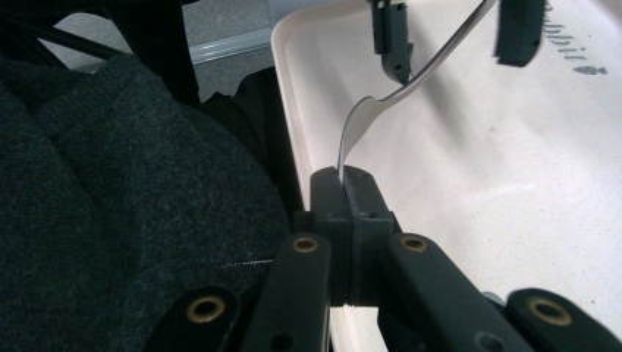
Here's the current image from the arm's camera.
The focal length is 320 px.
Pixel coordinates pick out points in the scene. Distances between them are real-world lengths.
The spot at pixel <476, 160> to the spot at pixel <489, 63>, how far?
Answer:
3.4 in
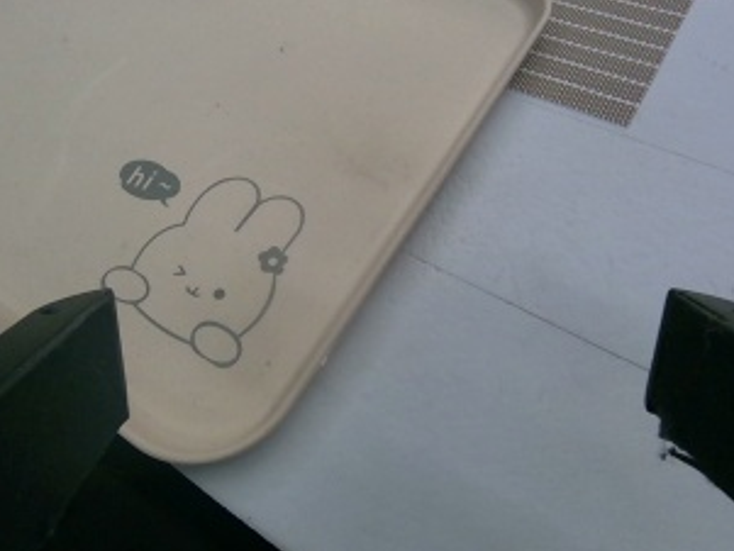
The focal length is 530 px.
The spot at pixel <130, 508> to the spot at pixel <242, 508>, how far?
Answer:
1.6 in
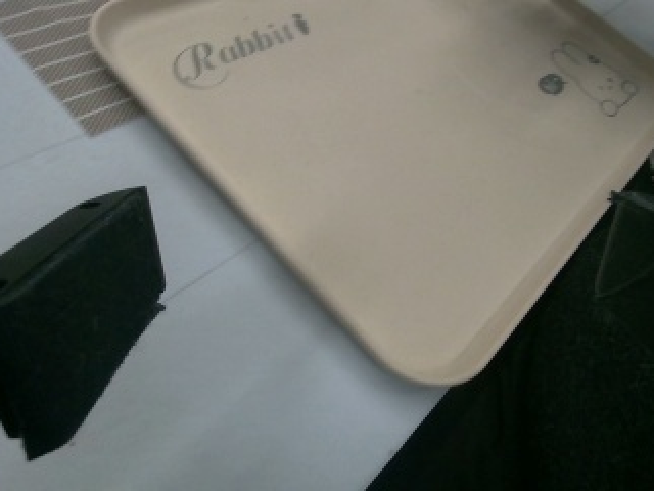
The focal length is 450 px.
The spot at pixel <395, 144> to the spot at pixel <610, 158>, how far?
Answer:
6.4 in
